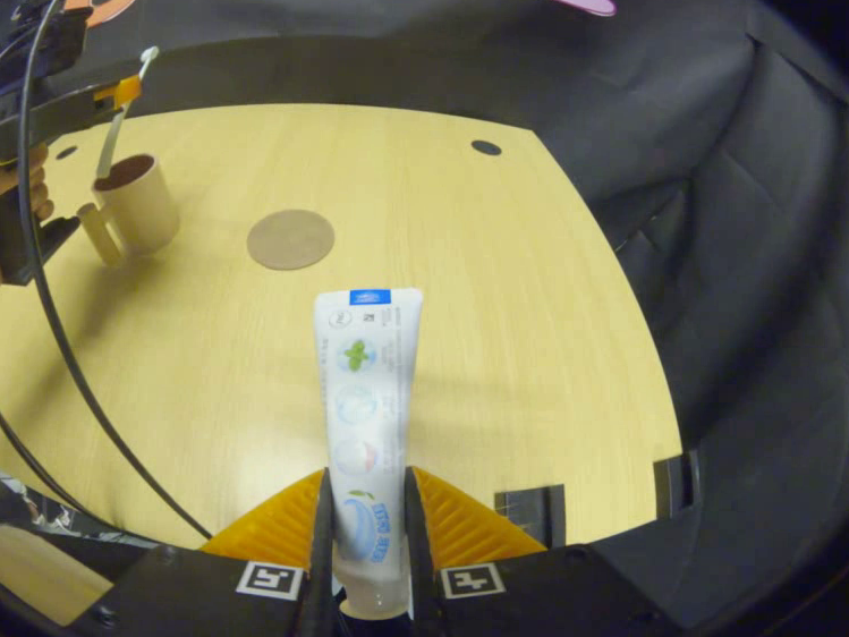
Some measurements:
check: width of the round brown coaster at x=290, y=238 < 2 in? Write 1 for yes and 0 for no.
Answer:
0
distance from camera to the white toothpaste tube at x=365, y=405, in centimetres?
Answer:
I'd estimate 12.0 cm.
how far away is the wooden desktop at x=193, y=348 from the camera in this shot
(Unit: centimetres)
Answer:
29.2 cm, roughly.
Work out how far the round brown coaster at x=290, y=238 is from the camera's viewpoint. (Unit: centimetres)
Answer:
Looks like 37.4 cm.
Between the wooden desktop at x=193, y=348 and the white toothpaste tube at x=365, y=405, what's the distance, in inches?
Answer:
Somewhere around 9.2 in.
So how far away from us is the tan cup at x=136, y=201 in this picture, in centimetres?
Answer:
Roughly 27.9 cm.
